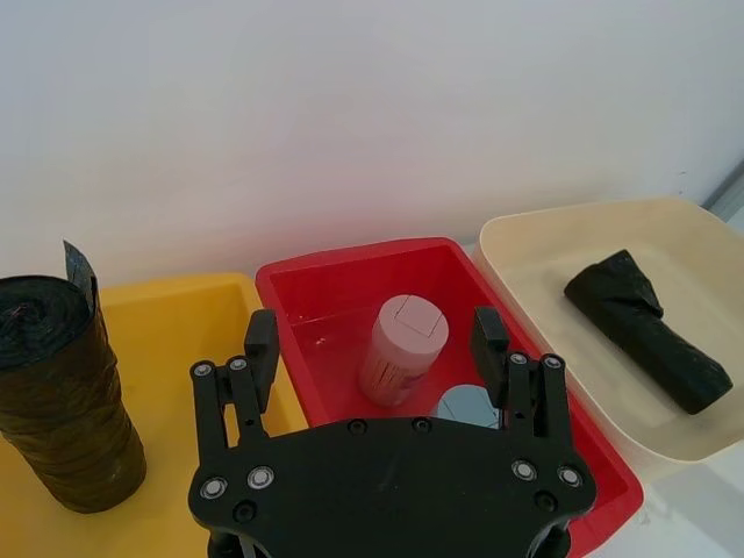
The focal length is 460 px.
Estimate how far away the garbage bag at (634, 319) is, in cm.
44.2
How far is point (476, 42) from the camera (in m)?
0.368
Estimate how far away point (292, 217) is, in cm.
39.3
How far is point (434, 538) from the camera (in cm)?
9.1
